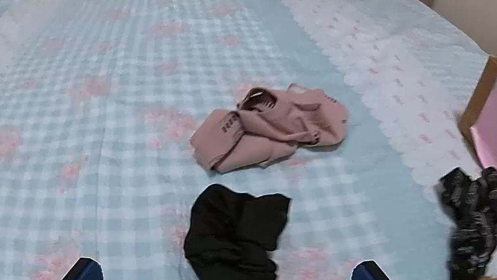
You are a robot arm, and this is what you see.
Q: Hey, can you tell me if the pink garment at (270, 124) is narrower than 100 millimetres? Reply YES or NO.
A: YES
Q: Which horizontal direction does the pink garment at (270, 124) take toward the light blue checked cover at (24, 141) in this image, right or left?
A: Left
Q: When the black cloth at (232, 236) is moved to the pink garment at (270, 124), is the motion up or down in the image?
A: Up
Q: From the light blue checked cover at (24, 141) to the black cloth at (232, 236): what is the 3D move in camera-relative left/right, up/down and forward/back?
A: 184 millimetres to the right, then 63 millimetres down, then 63 millimetres back
